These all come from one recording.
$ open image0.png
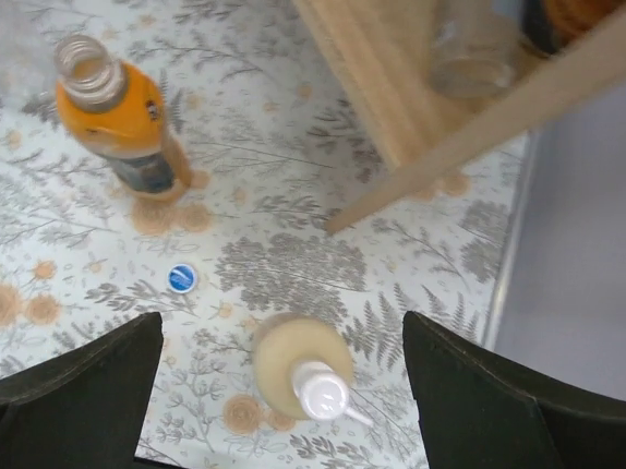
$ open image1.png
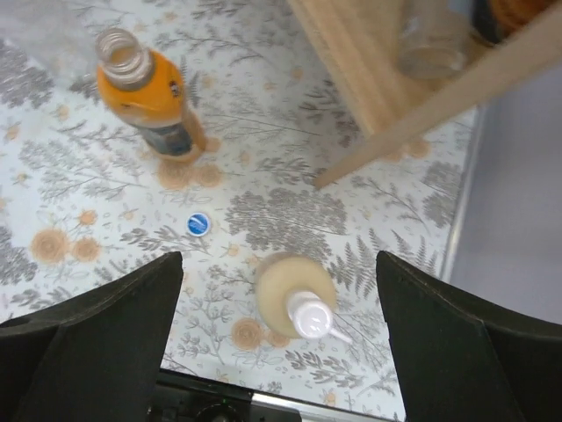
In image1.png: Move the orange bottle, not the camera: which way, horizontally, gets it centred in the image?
right
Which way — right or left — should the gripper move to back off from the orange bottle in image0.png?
right
